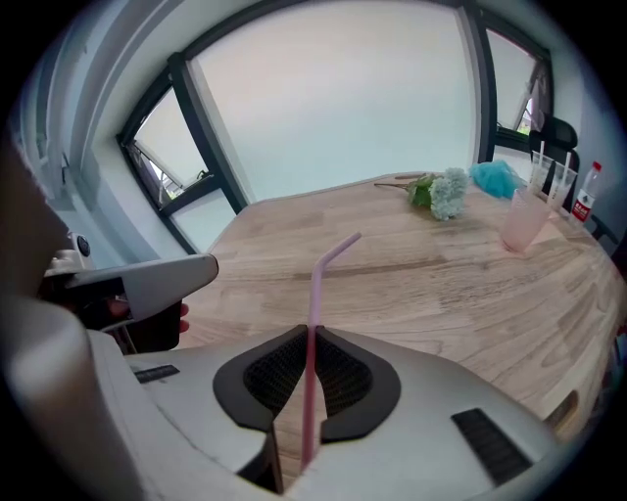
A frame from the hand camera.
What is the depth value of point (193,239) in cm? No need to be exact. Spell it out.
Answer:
One hundred twenty-four centimetres
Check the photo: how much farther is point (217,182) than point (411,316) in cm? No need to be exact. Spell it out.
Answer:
Sixty-four centimetres
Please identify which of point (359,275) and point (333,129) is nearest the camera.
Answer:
Point (359,275)
